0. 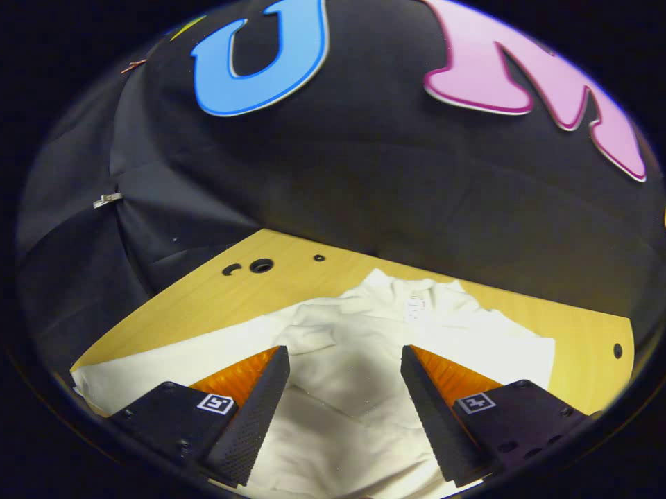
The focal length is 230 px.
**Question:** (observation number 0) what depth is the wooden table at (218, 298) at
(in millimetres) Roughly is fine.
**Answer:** 362

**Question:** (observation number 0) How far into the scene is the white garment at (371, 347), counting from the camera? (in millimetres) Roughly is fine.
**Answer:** 252

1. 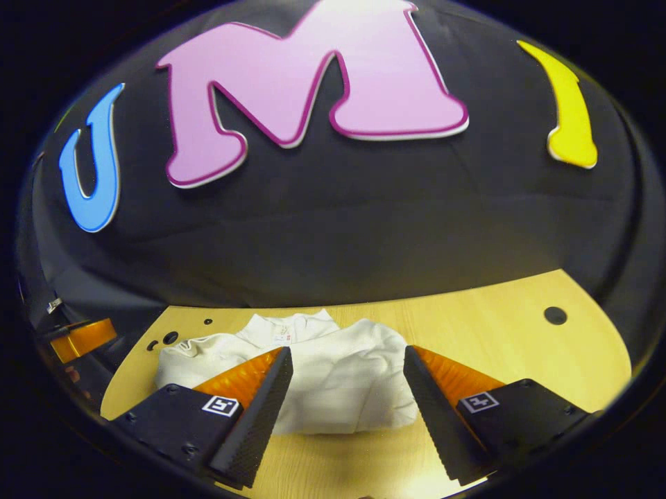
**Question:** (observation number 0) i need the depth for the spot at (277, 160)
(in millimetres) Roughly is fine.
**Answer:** 345

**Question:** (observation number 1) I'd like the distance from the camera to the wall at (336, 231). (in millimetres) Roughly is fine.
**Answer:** 307

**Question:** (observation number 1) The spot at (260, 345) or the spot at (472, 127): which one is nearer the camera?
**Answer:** spot at (472, 127)

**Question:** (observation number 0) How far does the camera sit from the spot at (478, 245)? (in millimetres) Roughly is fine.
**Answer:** 300

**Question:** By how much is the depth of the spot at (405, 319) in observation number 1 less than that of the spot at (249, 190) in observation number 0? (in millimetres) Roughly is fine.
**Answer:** 75

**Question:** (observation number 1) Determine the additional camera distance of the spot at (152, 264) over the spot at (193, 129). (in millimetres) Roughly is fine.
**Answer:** 197

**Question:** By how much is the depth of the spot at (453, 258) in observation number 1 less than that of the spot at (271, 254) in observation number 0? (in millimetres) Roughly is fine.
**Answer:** 156

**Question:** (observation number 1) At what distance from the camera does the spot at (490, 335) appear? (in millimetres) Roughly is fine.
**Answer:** 279

